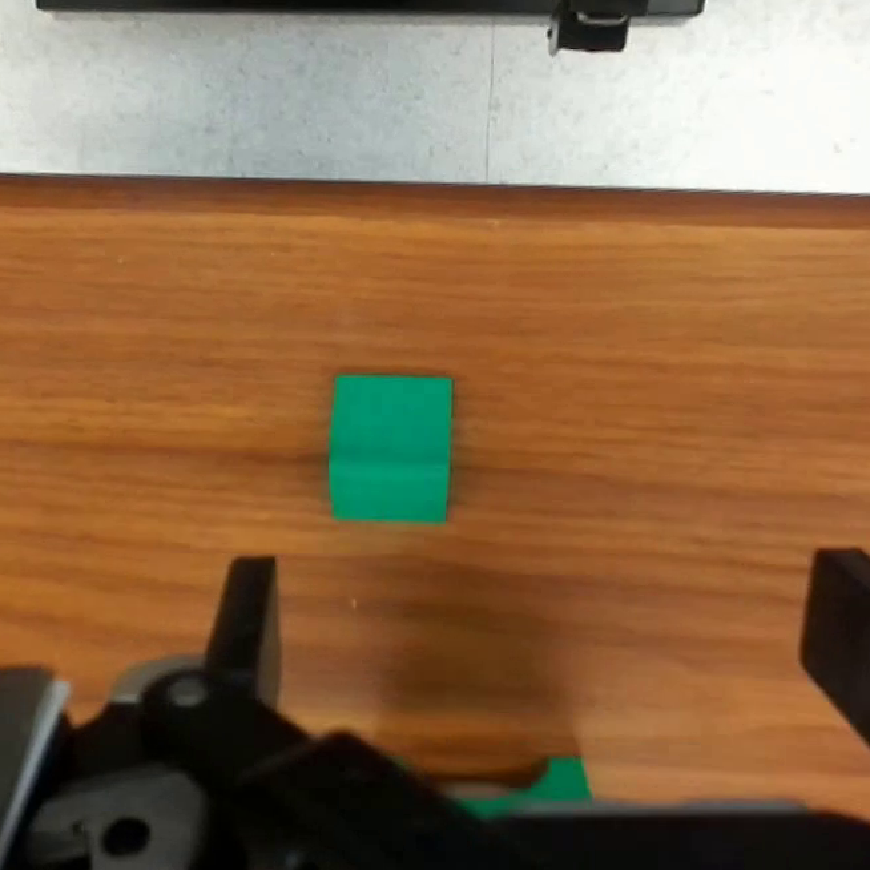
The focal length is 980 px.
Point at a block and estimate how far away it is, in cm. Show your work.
Position in the image: (391, 448)
Edges: (387, 522), (392, 375)
Span in pixels = sqrt((392 - 387)**2 + (522 - 375)**2) = 147 px
Actual span ~ 3.6 cm
Depth = focal length * actual span / span in pixels = 980 * 3.6 / 147 = 24.0 cm
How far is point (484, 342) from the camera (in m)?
0.239
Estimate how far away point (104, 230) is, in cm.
23.9
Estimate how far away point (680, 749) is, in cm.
26.7
